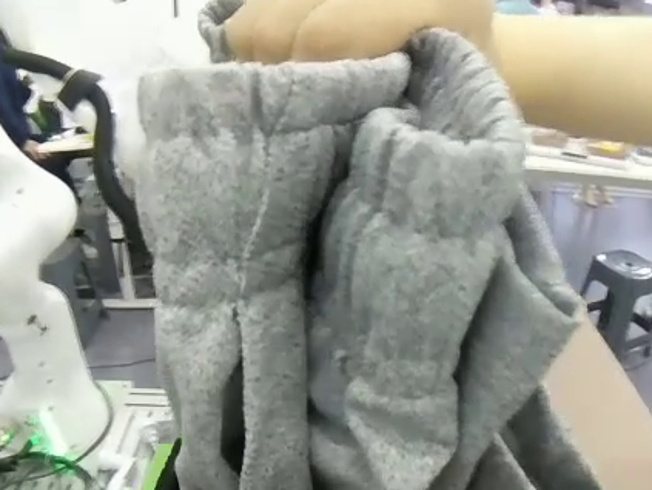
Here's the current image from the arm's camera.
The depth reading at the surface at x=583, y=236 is 328 centimetres.
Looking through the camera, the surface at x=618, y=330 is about 203 centimetres away.
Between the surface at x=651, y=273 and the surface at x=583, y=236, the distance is 135 centimetres.
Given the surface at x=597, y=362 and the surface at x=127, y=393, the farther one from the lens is the surface at x=127, y=393.
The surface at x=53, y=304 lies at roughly 70 centimetres from the camera.
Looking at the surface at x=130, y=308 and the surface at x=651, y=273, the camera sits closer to the surface at x=651, y=273.
